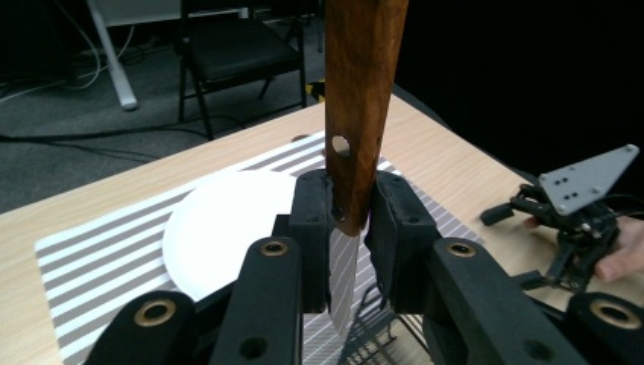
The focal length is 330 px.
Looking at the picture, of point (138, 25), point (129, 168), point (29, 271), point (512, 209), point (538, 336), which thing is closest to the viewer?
point (538, 336)

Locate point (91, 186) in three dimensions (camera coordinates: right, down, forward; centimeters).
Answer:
(-30.6, 0.5, 43.5)

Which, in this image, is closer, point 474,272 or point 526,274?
point 474,272

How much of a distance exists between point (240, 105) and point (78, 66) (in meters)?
1.007

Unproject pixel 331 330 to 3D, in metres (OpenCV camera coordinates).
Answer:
(0.010, 0.149, 0.331)

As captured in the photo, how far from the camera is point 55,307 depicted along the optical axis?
324mm

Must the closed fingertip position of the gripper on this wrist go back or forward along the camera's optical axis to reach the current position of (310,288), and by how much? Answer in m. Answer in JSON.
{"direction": "back", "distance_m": 0.035}

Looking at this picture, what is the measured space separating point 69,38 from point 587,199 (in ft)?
7.730

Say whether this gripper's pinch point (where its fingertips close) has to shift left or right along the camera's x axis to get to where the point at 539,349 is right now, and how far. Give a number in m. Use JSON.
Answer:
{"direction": "right", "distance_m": 0.022}

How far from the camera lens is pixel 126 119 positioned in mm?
1538

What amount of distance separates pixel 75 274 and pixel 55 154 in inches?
51.98

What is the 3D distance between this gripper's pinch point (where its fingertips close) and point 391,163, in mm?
420

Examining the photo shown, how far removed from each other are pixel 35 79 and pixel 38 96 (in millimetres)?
172

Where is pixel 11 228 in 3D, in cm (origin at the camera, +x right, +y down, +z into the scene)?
(-36.1, 5.3, 38.0)

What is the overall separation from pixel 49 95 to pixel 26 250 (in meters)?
1.695

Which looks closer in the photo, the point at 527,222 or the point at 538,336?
the point at 538,336

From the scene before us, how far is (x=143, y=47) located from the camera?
6.660 feet

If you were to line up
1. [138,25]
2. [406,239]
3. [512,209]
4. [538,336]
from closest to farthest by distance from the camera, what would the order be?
1. [538,336]
2. [406,239]
3. [512,209]
4. [138,25]

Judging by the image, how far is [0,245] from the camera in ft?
1.197

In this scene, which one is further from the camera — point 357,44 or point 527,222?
point 527,222

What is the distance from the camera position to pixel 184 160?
48.5 centimetres

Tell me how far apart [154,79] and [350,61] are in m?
2.026

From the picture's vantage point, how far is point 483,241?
0.429m

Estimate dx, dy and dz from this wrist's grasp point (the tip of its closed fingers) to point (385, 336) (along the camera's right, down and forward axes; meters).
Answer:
(0.054, 0.149, 0.221)

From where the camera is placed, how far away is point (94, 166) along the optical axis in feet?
4.335

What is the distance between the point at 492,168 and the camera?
21.07 inches

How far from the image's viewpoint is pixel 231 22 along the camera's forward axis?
1.373 meters
